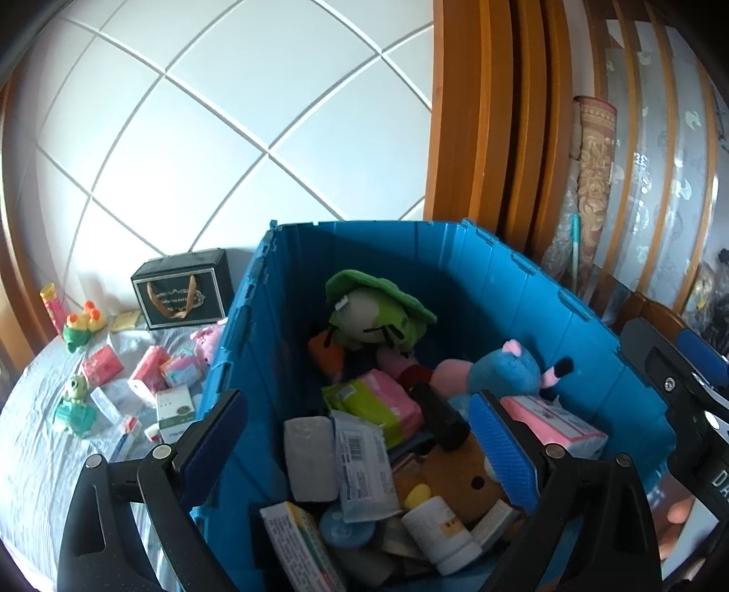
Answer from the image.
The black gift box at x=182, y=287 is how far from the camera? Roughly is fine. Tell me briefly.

About 0.62 m from the camera.

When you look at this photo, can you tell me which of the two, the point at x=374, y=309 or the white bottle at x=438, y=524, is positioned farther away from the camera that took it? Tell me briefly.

The point at x=374, y=309, I'd say.

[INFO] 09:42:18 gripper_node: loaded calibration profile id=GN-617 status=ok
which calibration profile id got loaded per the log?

Profile GN-617

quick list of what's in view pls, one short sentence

A blue crate full of plush toys, packets, boxes and a white bottle, a black gift box, small toys and packages on a covered surface, a rolled-up patterned item, and black gripper parts.

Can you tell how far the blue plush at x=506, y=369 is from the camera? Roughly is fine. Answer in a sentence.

I'd estimate 0.30 m.

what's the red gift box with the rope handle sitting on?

The gift box is black, not red, and it's on the surface with the silvery-white covering.

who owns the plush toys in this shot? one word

Unknown

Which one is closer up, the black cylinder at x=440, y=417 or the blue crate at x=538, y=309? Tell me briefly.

The black cylinder, I think.

